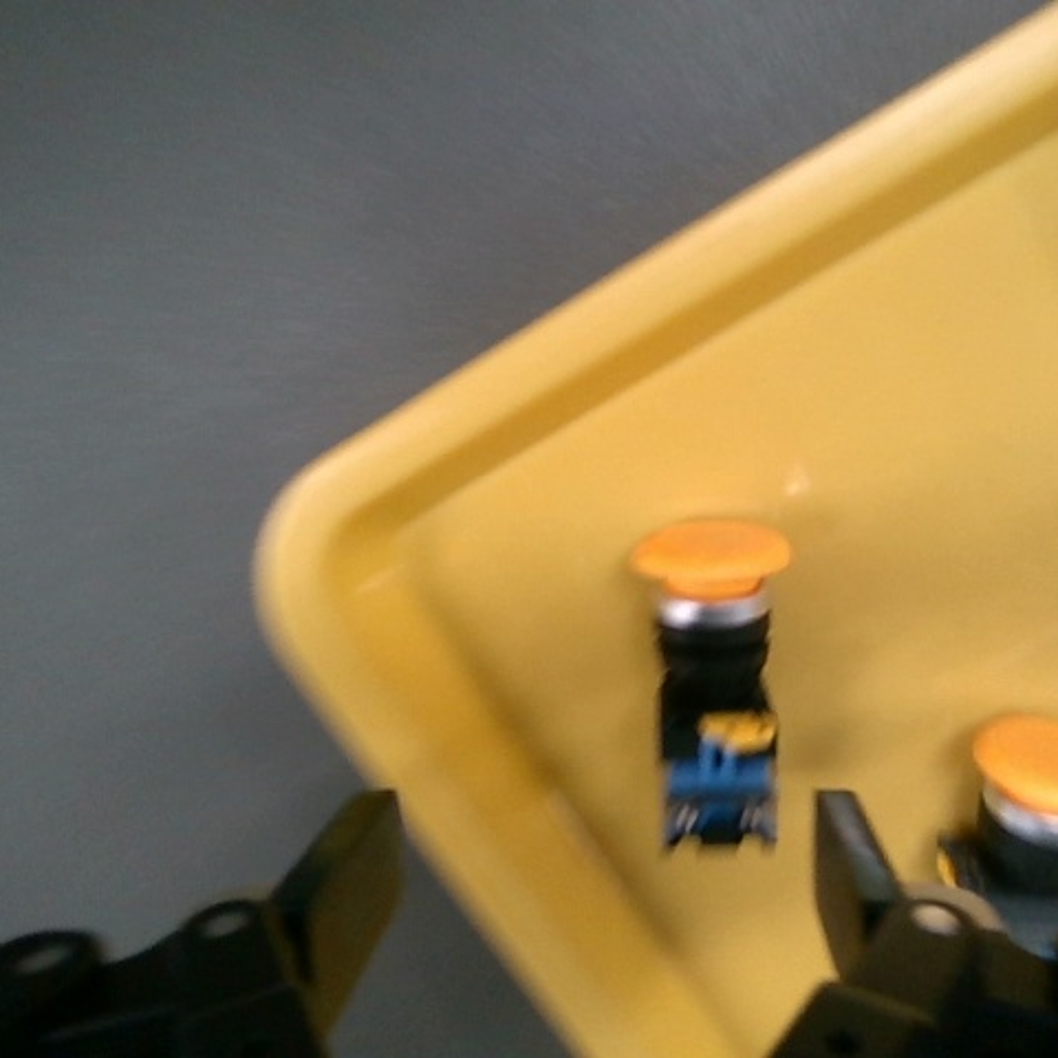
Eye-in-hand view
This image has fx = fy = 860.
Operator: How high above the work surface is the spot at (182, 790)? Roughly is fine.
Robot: 0 centimeters
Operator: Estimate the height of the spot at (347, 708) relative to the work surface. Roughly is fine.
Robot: 3 centimeters
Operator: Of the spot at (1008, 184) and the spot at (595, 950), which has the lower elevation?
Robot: the spot at (1008, 184)
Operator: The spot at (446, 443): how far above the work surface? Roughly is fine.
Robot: 3 centimeters
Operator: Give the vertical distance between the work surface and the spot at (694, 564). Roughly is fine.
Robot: 3 centimeters
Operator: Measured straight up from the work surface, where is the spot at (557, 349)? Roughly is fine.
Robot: 3 centimeters
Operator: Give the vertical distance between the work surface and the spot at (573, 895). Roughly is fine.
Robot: 2 centimeters
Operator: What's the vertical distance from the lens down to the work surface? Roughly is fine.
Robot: 23 centimeters
